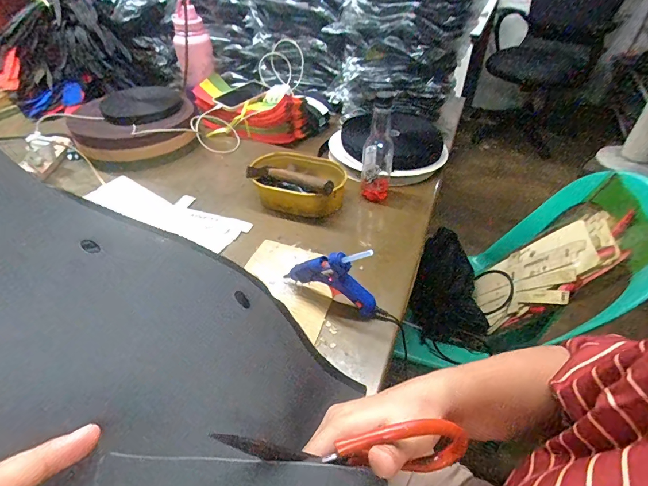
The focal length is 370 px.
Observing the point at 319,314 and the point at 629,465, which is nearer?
the point at 629,465

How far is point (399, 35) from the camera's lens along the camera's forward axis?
2.545ft

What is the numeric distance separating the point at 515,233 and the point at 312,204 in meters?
0.694

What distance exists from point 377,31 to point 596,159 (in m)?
1.784

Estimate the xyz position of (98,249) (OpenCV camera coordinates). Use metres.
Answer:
(-0.147, 0.004, 0.239)

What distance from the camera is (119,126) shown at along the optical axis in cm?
78.5

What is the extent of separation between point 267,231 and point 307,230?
72 millimetres

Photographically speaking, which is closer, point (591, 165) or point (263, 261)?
point (263, 261)

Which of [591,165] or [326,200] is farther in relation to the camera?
[591,165]

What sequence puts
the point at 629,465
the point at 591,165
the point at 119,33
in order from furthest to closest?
1. the point at 591,165
2. the point at 119,33
3. the point at 629,465

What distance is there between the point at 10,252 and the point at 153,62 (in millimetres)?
1017

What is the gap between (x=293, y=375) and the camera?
30.2 cm

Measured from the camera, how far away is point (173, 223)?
672 millimetres

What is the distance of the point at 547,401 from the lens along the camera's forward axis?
330 millimetres

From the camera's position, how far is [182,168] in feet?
2.655

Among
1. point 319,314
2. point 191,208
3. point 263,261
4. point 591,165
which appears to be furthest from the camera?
point 591,165

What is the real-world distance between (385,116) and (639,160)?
6.338 ft

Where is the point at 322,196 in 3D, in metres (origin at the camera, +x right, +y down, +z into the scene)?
(-0.003, -0.083, 0.654)

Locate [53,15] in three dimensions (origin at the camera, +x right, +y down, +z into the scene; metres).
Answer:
(-0.681, -0.571, 0.926)

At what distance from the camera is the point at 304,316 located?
53.0 cm

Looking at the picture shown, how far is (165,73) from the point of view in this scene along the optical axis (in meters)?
1.052

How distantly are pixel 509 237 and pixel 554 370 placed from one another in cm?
80.9

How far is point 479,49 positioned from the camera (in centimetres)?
195.8
